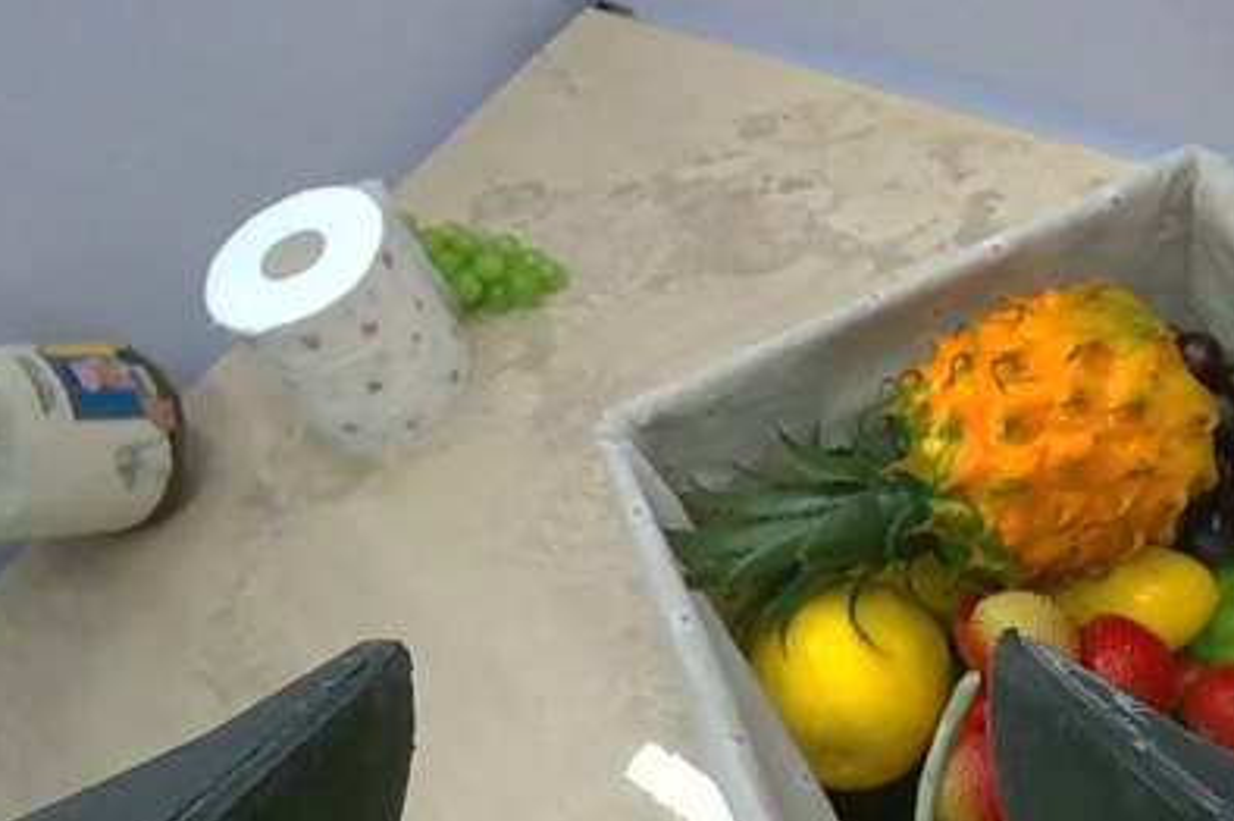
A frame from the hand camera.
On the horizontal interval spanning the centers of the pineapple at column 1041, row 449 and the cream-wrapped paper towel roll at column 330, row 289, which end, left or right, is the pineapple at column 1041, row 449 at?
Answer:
right
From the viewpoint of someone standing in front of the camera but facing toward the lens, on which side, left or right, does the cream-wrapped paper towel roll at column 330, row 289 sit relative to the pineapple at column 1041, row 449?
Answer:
right
